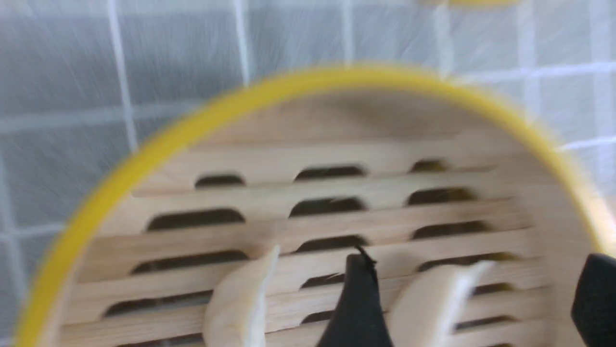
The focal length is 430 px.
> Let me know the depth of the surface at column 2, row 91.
roughly 16.7 cm
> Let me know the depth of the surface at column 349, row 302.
roughly 9.1 cm
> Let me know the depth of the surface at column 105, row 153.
roughly 17.9 cm
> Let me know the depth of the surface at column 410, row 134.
roughly 18.7 cm
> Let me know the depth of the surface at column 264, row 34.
roughly 19.5 cm
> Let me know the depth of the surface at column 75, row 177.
roughly 17.6 cm
